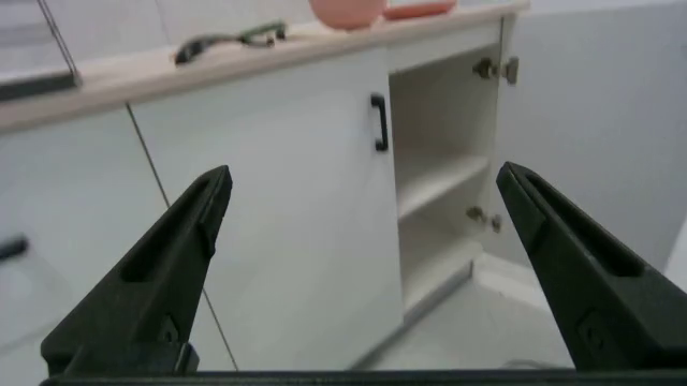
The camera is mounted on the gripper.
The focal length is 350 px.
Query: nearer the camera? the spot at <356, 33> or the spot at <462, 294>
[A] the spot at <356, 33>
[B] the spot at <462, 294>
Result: A
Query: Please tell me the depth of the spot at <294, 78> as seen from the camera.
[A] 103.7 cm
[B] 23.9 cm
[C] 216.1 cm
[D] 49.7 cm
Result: D
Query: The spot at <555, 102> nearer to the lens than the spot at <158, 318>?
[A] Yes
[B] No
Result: B
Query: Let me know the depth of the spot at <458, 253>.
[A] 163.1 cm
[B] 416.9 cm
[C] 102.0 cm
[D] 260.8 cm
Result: C
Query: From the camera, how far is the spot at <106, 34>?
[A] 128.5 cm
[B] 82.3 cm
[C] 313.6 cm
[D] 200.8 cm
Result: B
